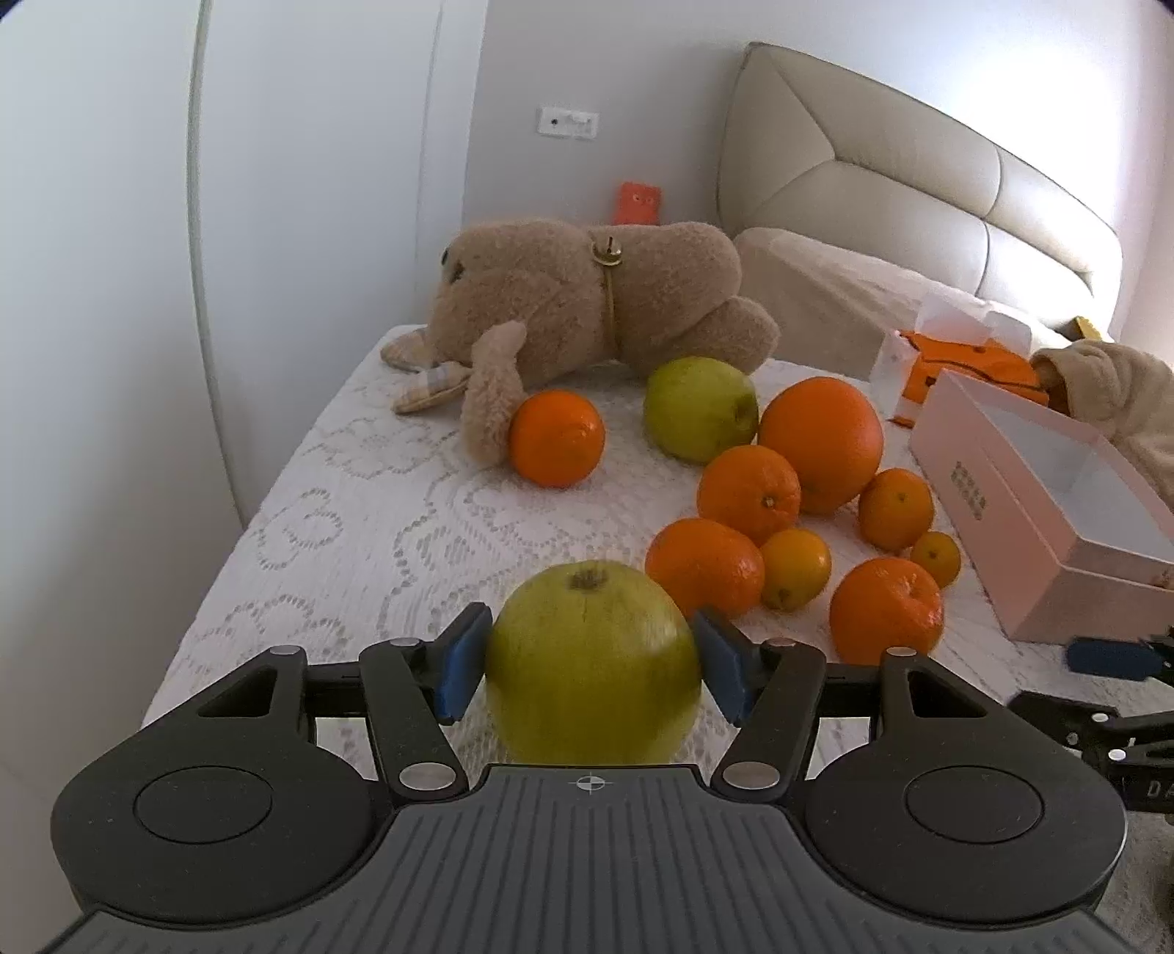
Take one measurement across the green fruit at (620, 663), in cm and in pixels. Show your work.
Actual size ≈ 4.9 cm
Endpoints: (486, 663), (698, 663)
Apparent size = 698 - 486 = 212 px
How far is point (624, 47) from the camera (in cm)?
120.2
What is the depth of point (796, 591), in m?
0.205
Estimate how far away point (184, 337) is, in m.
0.396
